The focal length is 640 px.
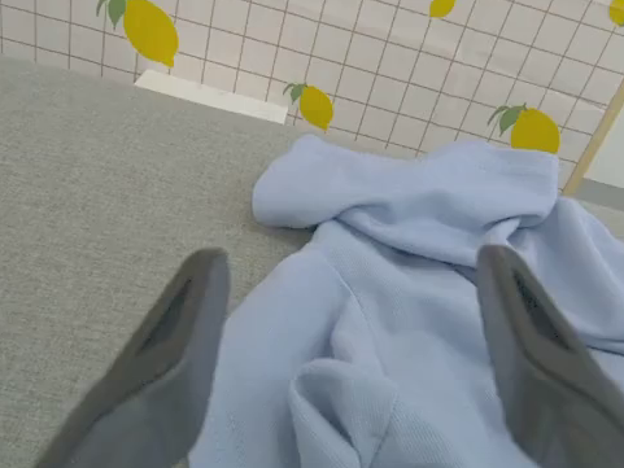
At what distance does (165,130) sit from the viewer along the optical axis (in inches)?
15.34

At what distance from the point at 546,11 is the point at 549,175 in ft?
2.016

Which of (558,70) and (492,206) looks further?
(558,70)

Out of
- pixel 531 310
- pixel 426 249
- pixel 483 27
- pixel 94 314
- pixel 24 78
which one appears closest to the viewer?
pixel 531 310

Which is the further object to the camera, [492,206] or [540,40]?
[540,40]

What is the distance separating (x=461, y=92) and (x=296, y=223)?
689mm

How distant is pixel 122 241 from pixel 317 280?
0.092 meters

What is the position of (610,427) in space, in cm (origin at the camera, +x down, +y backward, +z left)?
(2.1, -6.9, -3.3)

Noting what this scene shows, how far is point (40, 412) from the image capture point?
21.4cm

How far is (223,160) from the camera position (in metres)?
0.372

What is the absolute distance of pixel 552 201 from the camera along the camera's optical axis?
0.328 metres

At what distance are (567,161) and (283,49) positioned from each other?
466mm

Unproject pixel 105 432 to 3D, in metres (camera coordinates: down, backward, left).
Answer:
(0.022, -0.071, 0.023)

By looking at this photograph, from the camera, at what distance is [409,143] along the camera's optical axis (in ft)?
3.172

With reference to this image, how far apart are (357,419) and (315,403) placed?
16mm

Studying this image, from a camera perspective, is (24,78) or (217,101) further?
(217,101)

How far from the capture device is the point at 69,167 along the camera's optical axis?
0.328m

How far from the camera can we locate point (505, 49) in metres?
0.885

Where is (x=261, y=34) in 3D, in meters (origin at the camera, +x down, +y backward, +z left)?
(-0.286, -0.901, 0.071)

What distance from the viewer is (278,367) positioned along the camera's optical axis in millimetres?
233

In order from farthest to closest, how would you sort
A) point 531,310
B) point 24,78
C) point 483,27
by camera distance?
point 483,27, point 24,78, point 531,310

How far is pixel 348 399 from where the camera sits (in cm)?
19.7

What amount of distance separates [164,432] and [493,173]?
28.6 centimetres
